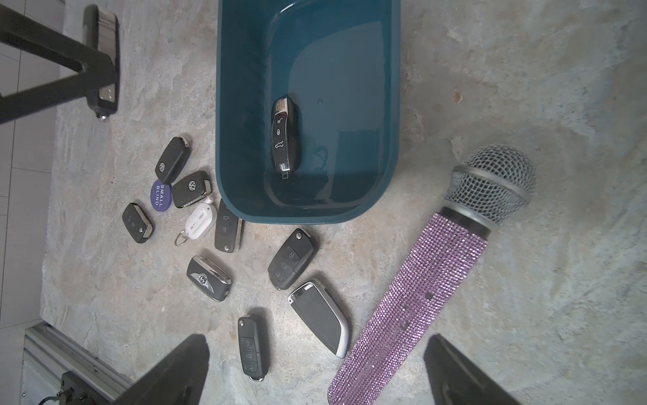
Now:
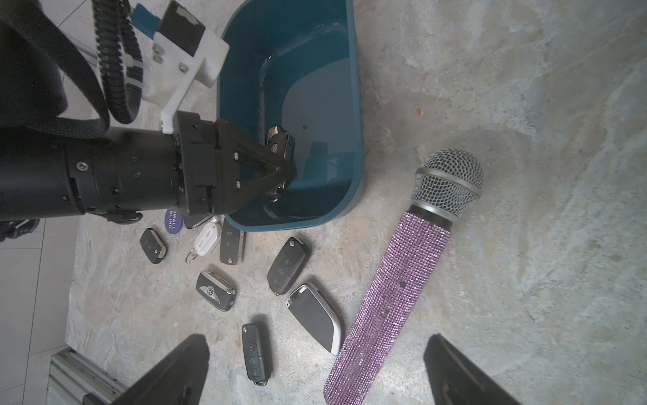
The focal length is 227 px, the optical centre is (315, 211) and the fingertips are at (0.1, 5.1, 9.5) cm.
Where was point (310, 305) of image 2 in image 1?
[316, 304]
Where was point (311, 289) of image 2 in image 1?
[318, 287]
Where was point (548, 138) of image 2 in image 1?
[608, 142]
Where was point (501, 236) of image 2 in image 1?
[538, 248]
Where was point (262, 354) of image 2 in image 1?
[260, 350]
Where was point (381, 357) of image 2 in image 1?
[395, 369]
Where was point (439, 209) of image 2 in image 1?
[480, 215]
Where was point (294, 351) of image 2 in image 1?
[295, 348]
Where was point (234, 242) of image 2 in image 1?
[231, 228]
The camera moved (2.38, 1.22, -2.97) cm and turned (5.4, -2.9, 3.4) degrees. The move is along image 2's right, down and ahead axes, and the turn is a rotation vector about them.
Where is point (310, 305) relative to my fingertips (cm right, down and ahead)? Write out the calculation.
Match in image 1: (316, 304)
Lens distortion: small
With the camera's turn undone = (316, 304) rotated by (-5.4, 2.9, -3.4) degrees = (334, 330)
Shift in y = 330 - 305 = 25 px
Pixels from centre = 330 - 211 = 119 px
Depth = (focal length · move down - pixels from centre · move ahead) / shift = (227 · 1.22 - 119 · (-2.97)) / 25 = (276.94 - (-353.43)) / 25 = 630.37 / 25 = 25.2 cm
Right of the camera ≈ -0.5 cm
Down from the camera ≈ 9.7 cm
From the fingertips = (right, down, depth) - fingertips = (-0.5, 9.7, 25.2) - (0.1, 5.1, 9.5) = (-0.6, 4.6, 15.7) cm
If I closed now, would that point be between the fingertips? no
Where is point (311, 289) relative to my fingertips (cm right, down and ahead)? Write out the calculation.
Match in image 1: (318, 287)
Lens distortion: small
With the camera's turn undone = (318, 287) rotated by (-5.4, 2.9, -3.4) degrees = (335, 311)
Shift in x = 335 - 311 = 24 px
Pixels from centre = 335 - 315 = 20 px
Depth = (focal length · move right - pixels from centre · move ahead) / shift = (227 · 2.38 - 20 · (-2.97)) / 24 = (540.26 - (-59.4)) / 24 = 599.66 / 24 = 25.0 cm
Right of the camera ≈ -0.3 cm
Down from the camera ≈ 8.0 cm
From the fingertips = (right, down, depth) - fingertips = (-0.3, 8.0, 25.0) - (0.1, 5.1, 9.5) = (-0.4, 2.9, 15.5) cm
If I closed now, would that point be between the fingertips? no
